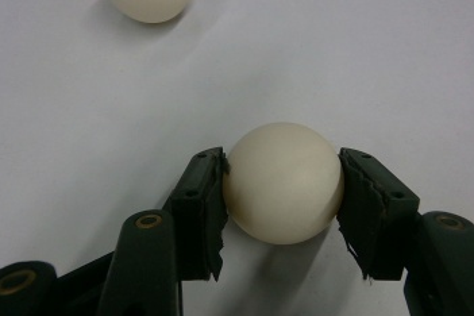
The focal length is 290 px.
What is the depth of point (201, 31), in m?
0.143
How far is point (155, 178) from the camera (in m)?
0.119
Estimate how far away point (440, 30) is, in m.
0.146
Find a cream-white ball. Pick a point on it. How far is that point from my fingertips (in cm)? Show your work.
Where the fingertips would meet: at (278, 181), depth: about 11.4 cm
Cream-white ball: at (282, 182), depth: about 7.2 cm
Ahead = object depth - fingertip depth = 7.2 - 11.4 = -4.2 cm
Right of the fingertips: about -0.2 cm
Down from the fingertips: about -0.2 cm
Straight-line distance = sqrt(ahead^2 + right^2 + down^2) = sqrt((-4.2)^2 + (-0.2)^2 + (-0.2)^2) = 4.2 cm
